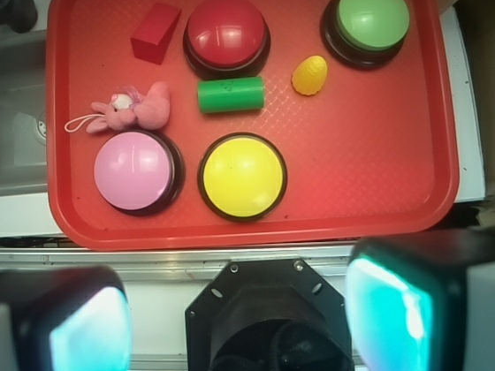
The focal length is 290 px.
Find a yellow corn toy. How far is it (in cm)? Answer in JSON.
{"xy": [310, 74], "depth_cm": 26.5}
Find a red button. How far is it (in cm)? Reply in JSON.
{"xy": [226, 32], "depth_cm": 25.6}
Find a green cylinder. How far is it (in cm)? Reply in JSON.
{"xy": [230, 95], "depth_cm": 26.5}
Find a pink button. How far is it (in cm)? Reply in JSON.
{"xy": [134, 170], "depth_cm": 25.4}
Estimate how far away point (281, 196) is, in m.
0.267
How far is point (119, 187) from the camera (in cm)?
25.3
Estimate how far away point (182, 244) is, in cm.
27.4
